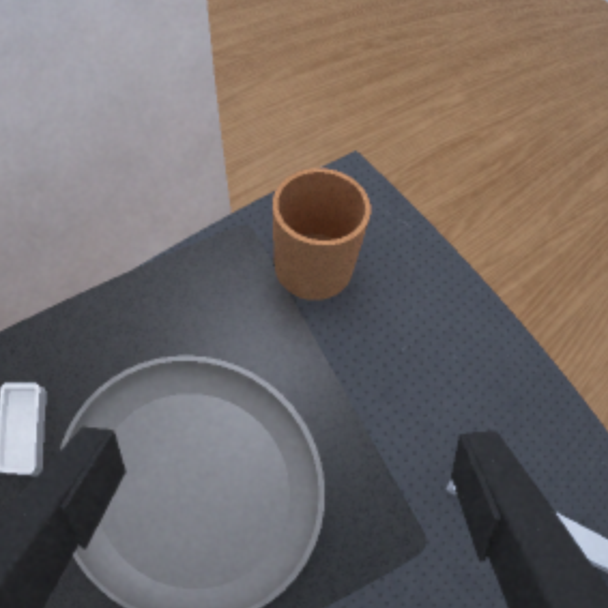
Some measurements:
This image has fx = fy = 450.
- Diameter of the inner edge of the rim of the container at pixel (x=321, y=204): 0.058 m
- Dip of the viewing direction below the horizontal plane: 64°
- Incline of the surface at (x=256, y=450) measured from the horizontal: 0°
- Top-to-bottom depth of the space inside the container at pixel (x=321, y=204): 0.075 m
